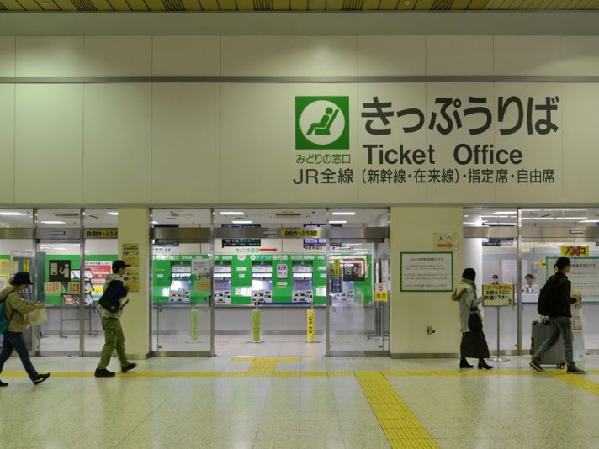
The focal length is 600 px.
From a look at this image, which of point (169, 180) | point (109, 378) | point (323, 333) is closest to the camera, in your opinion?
point (109, 378)

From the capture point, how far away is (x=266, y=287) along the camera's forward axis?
13.6 meters

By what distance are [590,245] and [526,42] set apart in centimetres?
356

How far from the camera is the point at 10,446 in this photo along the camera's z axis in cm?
505

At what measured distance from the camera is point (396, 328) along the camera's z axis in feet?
31.8

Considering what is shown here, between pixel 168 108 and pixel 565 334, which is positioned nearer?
pixel 565 334

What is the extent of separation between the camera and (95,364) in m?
9.24

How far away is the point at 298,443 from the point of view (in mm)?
5063

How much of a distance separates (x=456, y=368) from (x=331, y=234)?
2.88m

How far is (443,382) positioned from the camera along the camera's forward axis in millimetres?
7695

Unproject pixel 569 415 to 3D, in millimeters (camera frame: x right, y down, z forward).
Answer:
(2694, 1906, 5914)

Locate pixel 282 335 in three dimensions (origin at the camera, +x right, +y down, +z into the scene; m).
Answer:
(-0.39, 2.48, 13.33)

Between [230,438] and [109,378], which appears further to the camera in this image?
[109,378]

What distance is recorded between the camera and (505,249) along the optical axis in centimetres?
1002

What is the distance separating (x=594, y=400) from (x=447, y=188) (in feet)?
13.5

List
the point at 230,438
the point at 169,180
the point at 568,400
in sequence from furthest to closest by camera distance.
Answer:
the point at 169,180 → the point at 568,400 → the point at 230,438

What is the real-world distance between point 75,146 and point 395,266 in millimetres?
5581

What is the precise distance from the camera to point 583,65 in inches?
386

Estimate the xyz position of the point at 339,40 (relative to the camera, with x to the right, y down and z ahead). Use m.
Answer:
(0.66, -3.02, 9.76)

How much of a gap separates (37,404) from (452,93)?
295 inches

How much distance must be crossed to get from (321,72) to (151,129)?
115 inches

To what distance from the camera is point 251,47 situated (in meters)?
9.75
